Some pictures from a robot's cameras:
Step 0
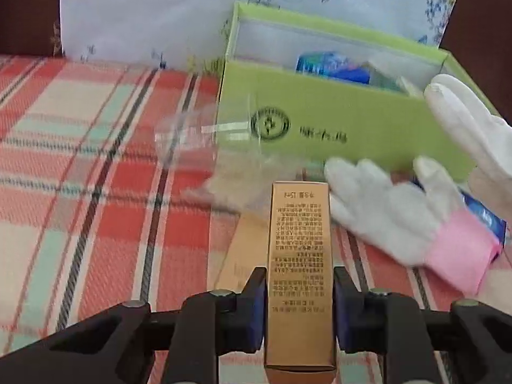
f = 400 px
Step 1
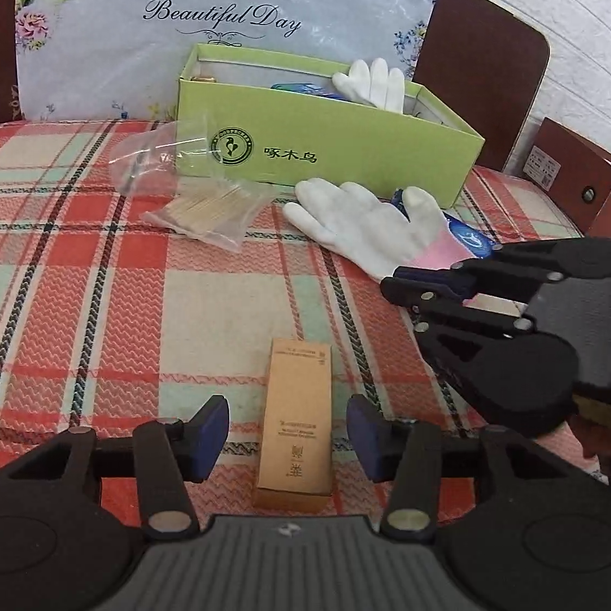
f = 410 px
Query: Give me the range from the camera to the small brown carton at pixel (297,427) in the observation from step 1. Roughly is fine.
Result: The camera is 167mm from the small brown carton at pixel (297,427) in the observation from step 1.
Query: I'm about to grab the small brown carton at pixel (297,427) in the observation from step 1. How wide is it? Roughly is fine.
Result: About 30mm.
